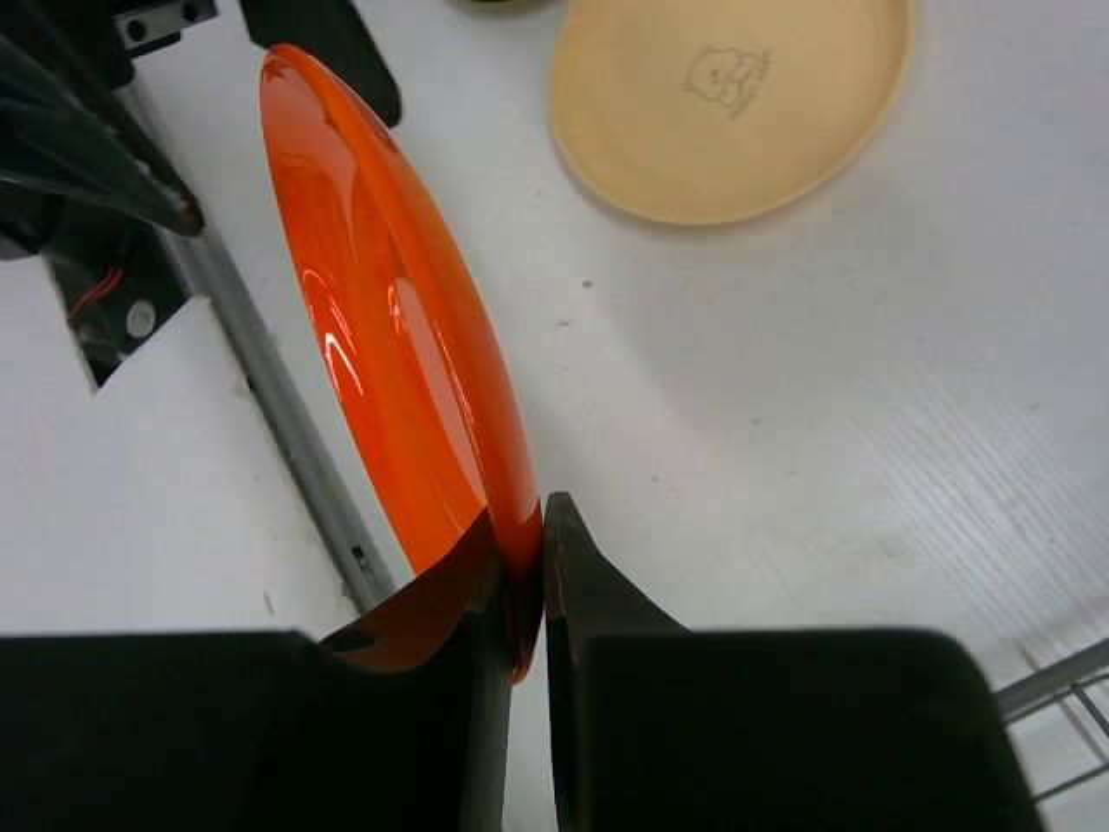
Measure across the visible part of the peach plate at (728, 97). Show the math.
Physical size ≈ 18.6 cm
Opposite edges: (550, 112), (886, 112)
Size in the image = 886 - 550 = 336 px
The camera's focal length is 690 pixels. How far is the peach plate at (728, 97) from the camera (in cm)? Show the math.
Depth = focal length × physical size / size in the image = 690 × 18.6 / 336 = 38.2 cm
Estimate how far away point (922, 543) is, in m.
0.334
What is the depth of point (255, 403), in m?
0.488
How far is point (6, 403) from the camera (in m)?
0.581
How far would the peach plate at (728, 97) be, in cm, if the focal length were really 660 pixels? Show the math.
Depth = focal length × physical size / size in the image = 660 × 18.6 / 336 = 36.5 cm
